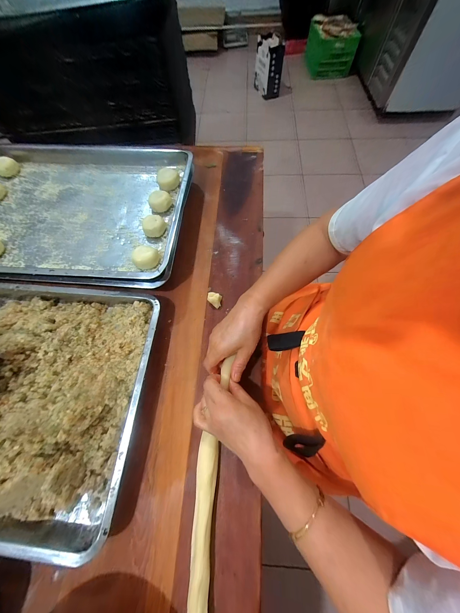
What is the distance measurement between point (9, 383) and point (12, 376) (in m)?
0.011

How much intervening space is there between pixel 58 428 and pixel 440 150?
1.824 feet

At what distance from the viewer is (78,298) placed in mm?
448

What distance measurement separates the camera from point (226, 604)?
11.78 inches

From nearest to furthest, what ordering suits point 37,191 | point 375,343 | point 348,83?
point 375,343, point 37,191, point 348,83

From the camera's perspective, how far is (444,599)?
0.163 metres

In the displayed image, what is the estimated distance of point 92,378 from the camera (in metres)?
0.373

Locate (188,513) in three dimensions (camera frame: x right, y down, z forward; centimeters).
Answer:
(-6.2, 30.9, 33.0)

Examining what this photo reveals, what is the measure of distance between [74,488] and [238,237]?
55.0cm

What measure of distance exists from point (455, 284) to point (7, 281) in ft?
2.187

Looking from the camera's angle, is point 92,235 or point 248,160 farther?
point 248,160

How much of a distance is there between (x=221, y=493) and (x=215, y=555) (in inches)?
2.81

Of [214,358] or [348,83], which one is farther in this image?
[348,83]

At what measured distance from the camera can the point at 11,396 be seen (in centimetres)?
33.3

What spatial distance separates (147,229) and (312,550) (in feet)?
1.868

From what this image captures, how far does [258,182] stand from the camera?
610mm

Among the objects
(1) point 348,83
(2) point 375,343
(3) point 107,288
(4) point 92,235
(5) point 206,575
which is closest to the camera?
(2) point 375,343

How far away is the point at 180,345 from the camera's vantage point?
431mm

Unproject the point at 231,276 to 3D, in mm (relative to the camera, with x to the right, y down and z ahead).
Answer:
(2, -70, 490)

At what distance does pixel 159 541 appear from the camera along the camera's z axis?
321 mm

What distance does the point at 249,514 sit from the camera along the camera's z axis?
34.0cm

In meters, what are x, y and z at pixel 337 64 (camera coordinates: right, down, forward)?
(0.796, -1.804, 1.589)

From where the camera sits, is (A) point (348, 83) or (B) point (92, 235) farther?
(A) point (348, 83)
